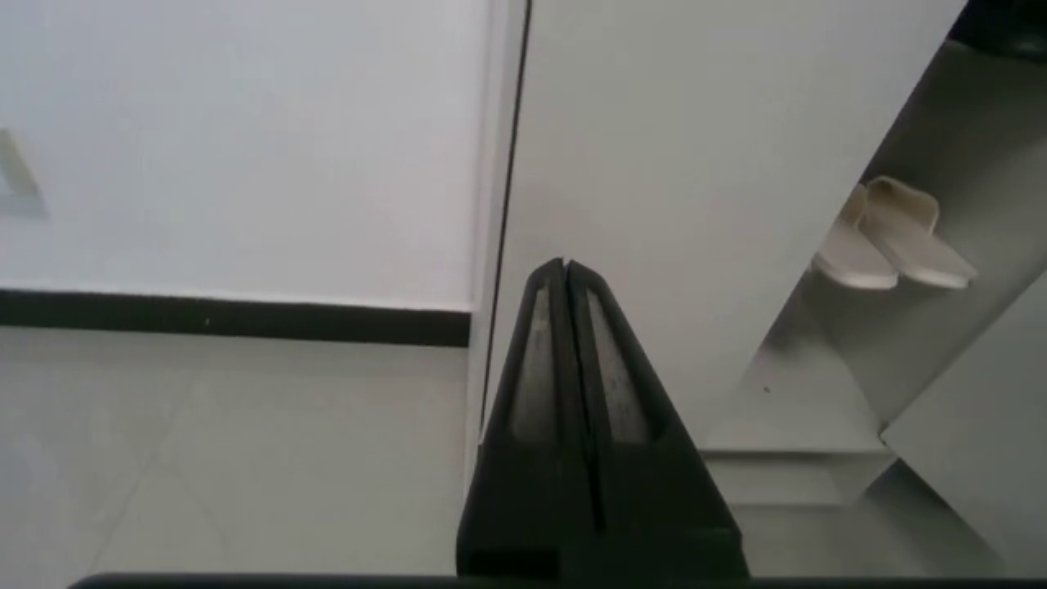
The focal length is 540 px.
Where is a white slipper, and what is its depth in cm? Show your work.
Position in the image: (900, 220)
Edge pixels: (869, 183), (965, 286)
Apparent size = √((965 - 869)² + (286 - 183)²) = 141 px
Physical size ≈ 13.7 cm
Distance = focal length × physical size / apparent size = 540 × 13.7 / 141 = 52.5 cm
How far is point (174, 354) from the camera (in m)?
0.739
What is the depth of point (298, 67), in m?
0.548
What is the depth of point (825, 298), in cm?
73.9
